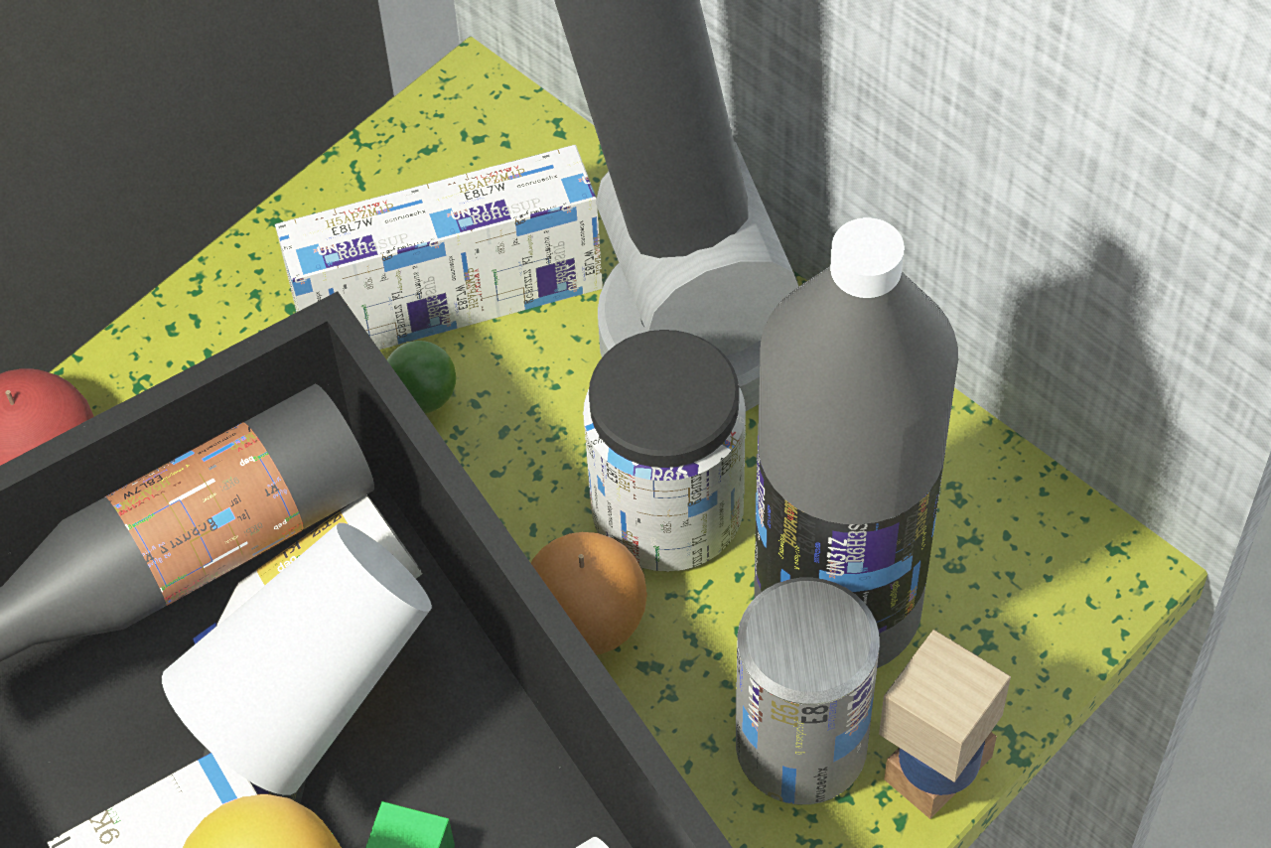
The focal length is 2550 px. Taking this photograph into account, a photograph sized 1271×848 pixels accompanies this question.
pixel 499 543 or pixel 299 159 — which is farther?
pixel 299 159

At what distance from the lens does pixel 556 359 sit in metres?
1.413

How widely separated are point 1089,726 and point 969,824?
31.3 centimetres

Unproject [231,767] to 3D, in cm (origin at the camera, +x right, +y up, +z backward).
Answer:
(-18.5, -15.7, -116.5)

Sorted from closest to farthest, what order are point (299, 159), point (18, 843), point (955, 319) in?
point (18, 843) < point (955, 319) < point (299, 159)

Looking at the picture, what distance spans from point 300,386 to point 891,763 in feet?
1.173

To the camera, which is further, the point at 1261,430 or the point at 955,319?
the point at 955,319

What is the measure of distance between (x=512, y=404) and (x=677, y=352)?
0.156 m

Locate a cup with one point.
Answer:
(297, 658)

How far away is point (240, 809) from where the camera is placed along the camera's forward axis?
1113 mm

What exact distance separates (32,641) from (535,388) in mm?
329

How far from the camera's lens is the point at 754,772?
1.255 metres

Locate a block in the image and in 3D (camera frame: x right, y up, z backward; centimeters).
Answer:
(943,705), at (14.4, -13.1, -118.7)

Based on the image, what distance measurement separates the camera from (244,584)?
124.6 cm

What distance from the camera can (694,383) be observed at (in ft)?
4.137

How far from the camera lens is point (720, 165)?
1246 millimetres

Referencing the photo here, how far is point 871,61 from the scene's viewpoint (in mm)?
1243

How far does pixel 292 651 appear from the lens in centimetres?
116.3

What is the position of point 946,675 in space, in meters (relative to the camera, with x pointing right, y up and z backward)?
(0.146, -0.118, -1.196)
